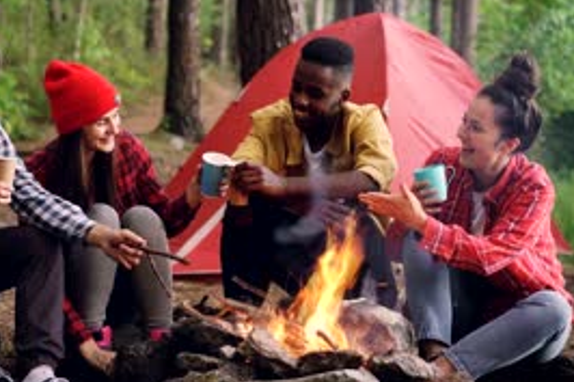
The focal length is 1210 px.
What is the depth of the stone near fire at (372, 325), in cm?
411.7
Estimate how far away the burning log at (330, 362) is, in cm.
369.5
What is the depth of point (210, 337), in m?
3.928
